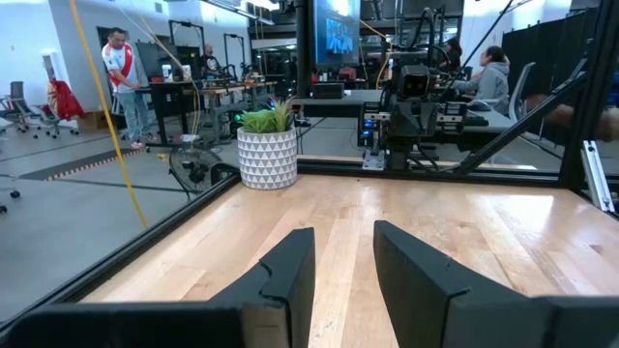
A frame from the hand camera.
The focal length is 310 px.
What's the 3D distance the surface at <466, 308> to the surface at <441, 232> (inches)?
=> 19.2 in.
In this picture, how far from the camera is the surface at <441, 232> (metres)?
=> 0.500 m.
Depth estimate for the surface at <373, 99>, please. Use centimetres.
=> 117.3 cm.
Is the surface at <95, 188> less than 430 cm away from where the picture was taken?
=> Yes.
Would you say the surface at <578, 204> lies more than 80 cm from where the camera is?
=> No.
